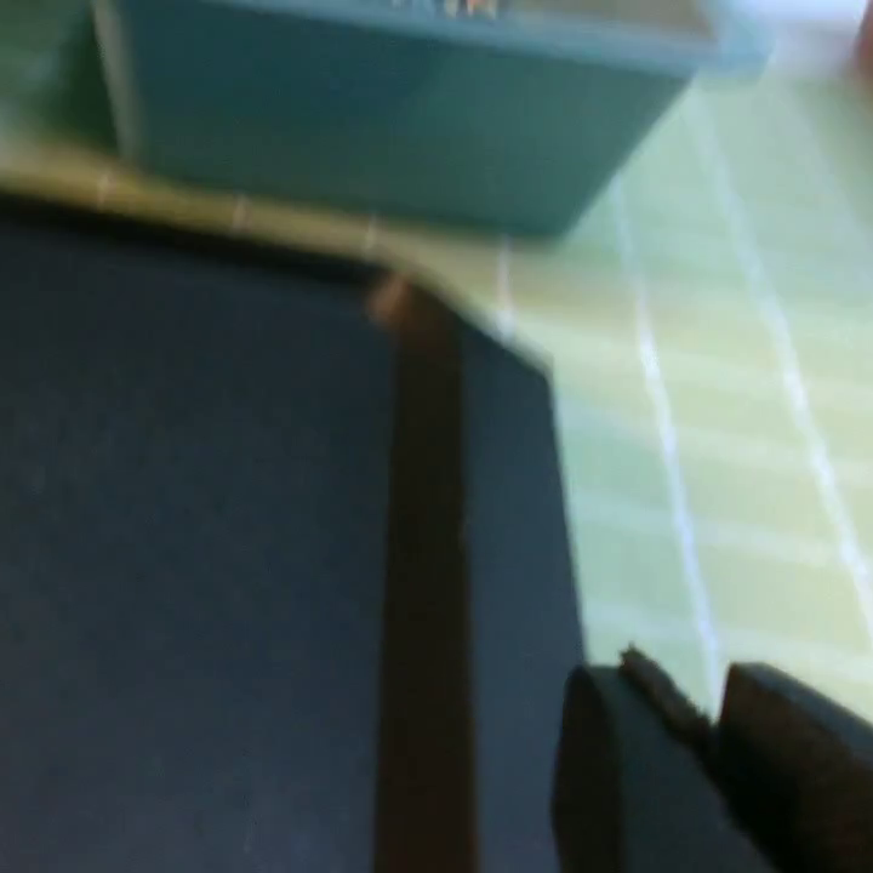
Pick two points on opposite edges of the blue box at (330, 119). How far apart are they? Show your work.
Physical size ~ 17.7 cm
Opposite edges: (115, 119), (657, 119)
Size in pixels = 657 - 115 = 542 px
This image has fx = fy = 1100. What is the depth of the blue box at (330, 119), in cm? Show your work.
Distance from the camera = focal length * physical size / size in pixels = 1100 * 17.7 / 542 = 35.9 cm
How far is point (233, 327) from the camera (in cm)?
35.2
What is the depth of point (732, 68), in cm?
34.2
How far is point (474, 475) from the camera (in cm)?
28.2
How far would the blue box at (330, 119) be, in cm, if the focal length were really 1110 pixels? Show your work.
Distance from the camera = focal length * physical size / size in pixels = 1110 * 17.7 / 542 = 36.2 cm
